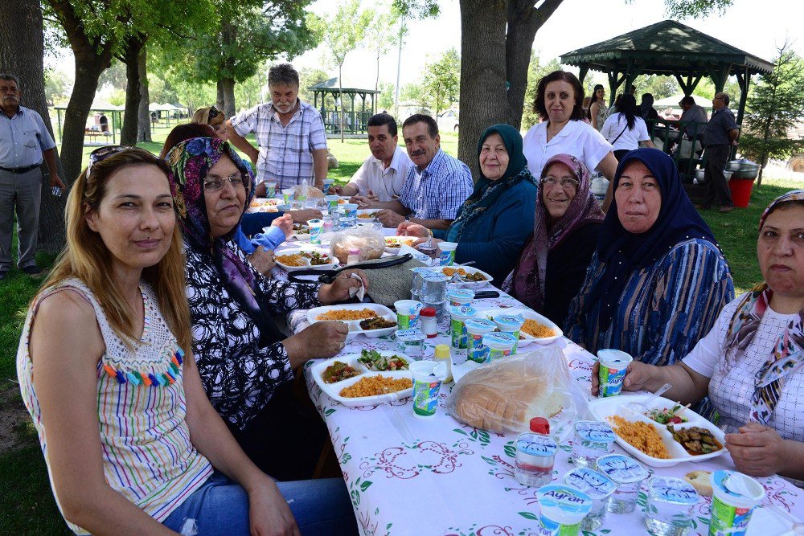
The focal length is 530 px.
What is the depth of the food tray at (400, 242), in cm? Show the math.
Edge pixels: (384, 243), (416, 243)
Actual size ≈ 24.5 cm
Apparent size = 416 − 384 = 32 px
Depth = focal length × actual size ÷ apparent size = 530 × 24.5 ÷ 32 = 405.8 cm
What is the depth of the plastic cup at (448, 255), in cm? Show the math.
Edge pixels: (447, 241), (447, 266)
Actual size ≈ 15.5 cm
Apparent size = 266 − 241 = 25 px
Depth = focal length × actual size ÷ apparent size = 530 × 15.5 ÷ 25 = 328.6 cm
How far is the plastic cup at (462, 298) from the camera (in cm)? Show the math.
Edge pixels: (447, 296), (474, 296)
Actual size ≈ 12.7 cm
Apparent size = 474 − 447 = 27 px
Depth = focal length × actual size ÷ apparent size = 530 × 12.7 ÷ 27 = 249.3 cm
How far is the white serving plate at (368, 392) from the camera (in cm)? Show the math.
Edge pixels: (311, 375), (410, 362)
Actual size ≈ 36.9 cm
Apparent size = √((410 − 311)² + (375 − 362)²) = 100 px
Depth = focal length × actual size ÷ apparent size = 530 × 36.9 ÷ 100 = 195.6 cm
